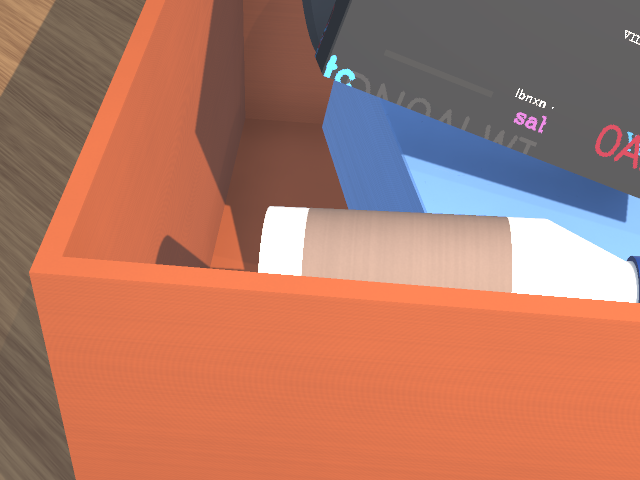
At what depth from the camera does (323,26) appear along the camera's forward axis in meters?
0.55

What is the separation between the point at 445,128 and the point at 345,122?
76 mm

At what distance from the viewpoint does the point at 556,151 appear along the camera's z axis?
406 millimetres

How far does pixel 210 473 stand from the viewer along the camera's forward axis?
358mm

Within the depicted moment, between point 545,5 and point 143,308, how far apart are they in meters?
0.20

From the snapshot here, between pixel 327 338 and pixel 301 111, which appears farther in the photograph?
pixel 301 111

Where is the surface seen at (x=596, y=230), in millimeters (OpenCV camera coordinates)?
(123, -4, 440)

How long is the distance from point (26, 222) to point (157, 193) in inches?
9.38

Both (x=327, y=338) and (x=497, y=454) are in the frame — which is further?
(x=497, y=454)

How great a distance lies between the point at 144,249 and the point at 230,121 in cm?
24.9

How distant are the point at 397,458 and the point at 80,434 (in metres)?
0.11

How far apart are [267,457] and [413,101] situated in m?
0.15

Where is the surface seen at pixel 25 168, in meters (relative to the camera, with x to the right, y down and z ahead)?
(-0.203, -0.049, 0.684)

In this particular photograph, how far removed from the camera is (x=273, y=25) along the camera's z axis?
67.9cm

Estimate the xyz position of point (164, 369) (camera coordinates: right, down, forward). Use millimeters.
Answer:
(-50, 42, 322)

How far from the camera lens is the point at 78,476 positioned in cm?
36.7

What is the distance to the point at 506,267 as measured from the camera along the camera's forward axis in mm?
338

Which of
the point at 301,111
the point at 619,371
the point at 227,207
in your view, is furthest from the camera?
the point at 301,111

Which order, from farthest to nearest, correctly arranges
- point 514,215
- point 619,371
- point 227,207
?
point 227,207 > point 514,215 > point 619,371

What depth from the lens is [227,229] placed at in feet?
2.10

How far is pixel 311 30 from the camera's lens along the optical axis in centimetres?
55.6

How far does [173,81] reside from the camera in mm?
453

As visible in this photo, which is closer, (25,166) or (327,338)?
(327,338)
